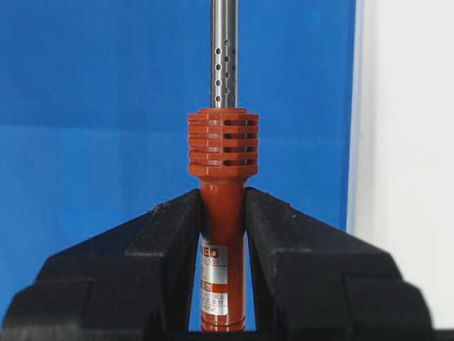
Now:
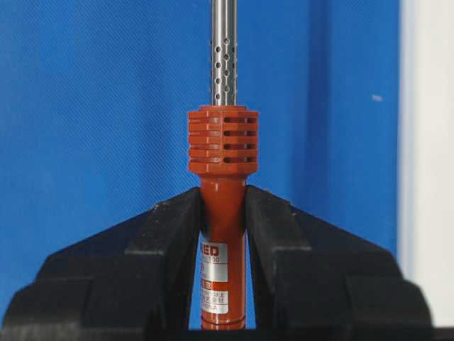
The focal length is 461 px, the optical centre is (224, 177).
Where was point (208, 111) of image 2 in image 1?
moved
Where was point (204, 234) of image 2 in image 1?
moved
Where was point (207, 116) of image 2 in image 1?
moved
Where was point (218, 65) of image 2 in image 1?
moved
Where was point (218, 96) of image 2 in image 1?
moved
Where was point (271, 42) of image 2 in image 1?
out of view
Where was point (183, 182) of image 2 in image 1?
out of view
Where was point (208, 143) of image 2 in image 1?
moved
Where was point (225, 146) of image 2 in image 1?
moved
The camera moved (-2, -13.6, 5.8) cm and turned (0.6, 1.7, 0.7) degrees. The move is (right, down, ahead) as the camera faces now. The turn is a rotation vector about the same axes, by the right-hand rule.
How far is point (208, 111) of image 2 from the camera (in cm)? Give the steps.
Same point in image 1: it moved, so can't triangulate
Estimated depth ≈ 15.5 cm
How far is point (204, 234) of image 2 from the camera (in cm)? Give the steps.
Same point in image 1: it moved, so can't triangulate
Estimated depth ≈ 15.7 cm
